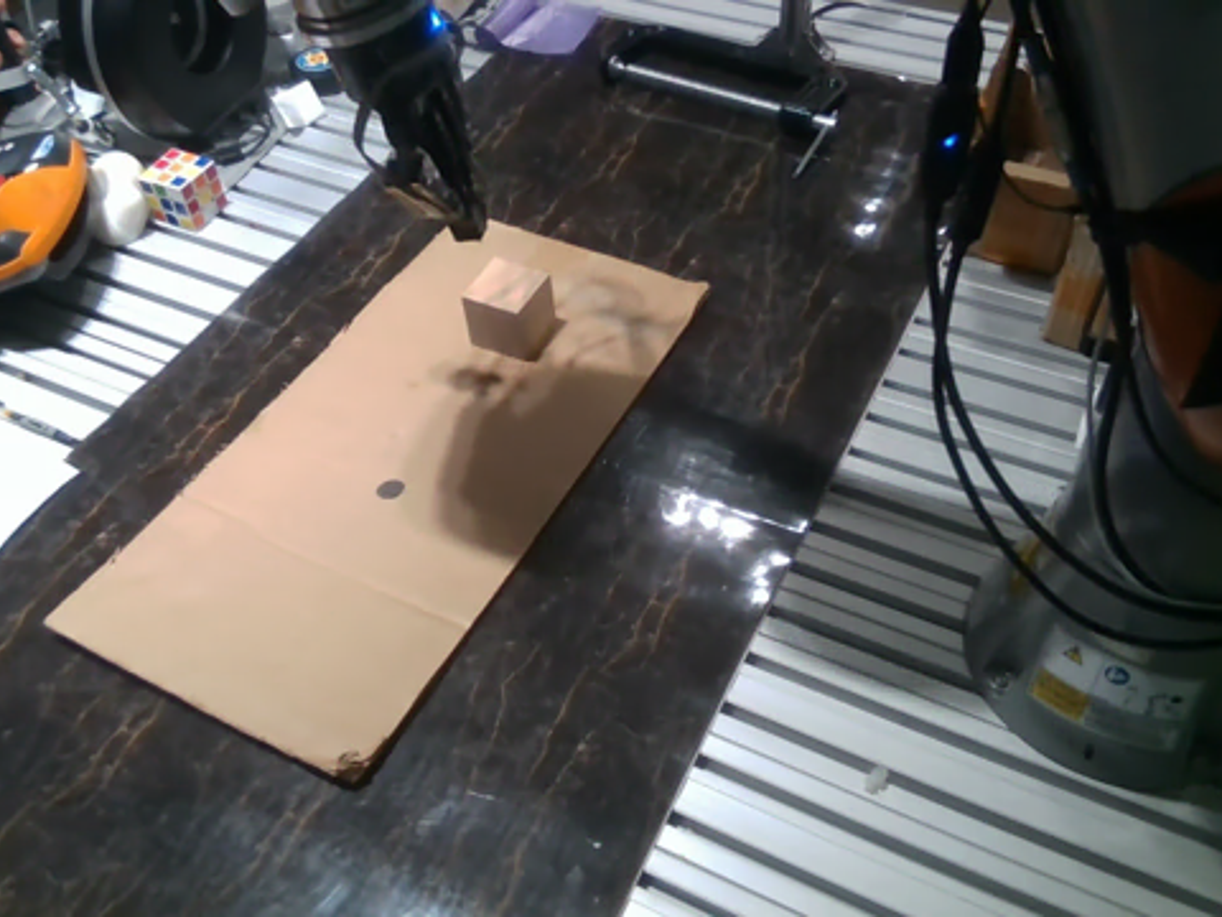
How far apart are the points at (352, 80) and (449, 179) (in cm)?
9.6
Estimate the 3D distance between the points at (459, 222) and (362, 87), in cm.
12.4
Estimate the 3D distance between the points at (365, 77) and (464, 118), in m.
0.11
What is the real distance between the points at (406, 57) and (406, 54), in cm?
0.1
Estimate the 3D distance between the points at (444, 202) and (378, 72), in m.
0.10
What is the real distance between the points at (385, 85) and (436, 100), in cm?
6.1
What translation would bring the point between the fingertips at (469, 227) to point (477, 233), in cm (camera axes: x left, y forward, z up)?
-0.7, -1.3, -0.6
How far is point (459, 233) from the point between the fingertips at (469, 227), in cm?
2.1
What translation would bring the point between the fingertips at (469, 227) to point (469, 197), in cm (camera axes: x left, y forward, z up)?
-0.2, -1.4, 1.9
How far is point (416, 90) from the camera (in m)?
0.72
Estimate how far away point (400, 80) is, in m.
0.71
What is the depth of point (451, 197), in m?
0.78
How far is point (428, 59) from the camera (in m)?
0.72
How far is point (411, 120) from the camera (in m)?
0.73
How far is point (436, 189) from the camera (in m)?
0.76
